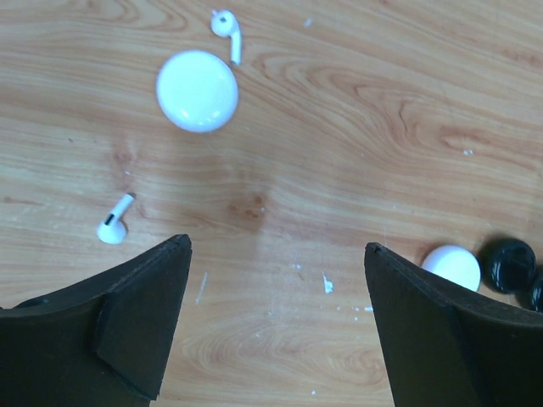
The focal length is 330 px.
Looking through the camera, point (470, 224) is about 0.279 metres away.
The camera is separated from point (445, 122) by 0.264 metres.
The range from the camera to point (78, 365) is 0.069 metres.
